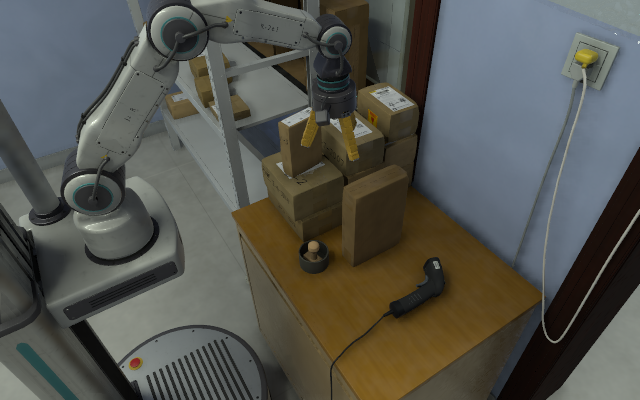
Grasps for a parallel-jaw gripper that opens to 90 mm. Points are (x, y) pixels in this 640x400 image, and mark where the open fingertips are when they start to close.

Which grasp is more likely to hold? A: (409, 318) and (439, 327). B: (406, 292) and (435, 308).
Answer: B

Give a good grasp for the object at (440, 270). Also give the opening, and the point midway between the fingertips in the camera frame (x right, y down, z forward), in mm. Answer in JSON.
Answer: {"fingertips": [[407, 288], [436, 307]], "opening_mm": 88, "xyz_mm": [264, 253, 1143]}

